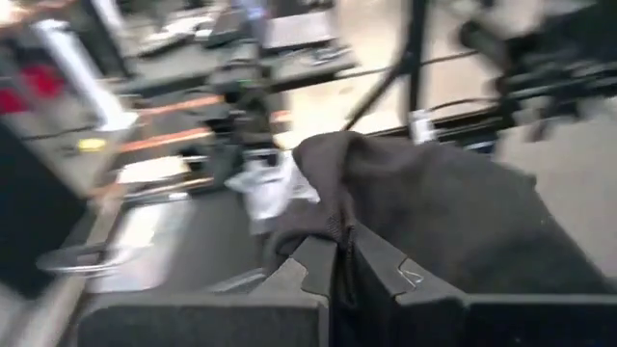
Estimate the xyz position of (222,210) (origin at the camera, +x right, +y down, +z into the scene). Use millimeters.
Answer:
(-200, 76, 700)

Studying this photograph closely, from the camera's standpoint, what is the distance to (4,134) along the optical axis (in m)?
1.410

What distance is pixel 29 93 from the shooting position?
2352 mm

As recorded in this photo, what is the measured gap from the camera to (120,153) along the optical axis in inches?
97.10

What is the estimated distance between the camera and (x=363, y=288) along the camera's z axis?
75 millimetres

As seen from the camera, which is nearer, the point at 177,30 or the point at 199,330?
the point at 199,330

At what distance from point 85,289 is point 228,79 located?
48.8 cm

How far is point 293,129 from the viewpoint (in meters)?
0.909

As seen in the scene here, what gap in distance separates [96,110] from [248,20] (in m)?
2.337

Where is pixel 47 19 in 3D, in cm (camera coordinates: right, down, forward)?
(-205.2, -122.2, 240.8)

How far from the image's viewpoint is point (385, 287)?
6.1 cm

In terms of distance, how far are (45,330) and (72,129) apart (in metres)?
2.962

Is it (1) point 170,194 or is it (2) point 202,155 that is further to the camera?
(1) point 170,194

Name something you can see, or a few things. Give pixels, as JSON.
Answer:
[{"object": "black towel", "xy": [332, 197]}]

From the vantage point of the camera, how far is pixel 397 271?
6.8 cm

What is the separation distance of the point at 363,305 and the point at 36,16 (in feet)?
11.174

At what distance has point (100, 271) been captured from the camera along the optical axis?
2.033ft

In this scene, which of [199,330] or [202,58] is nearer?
[199,330]
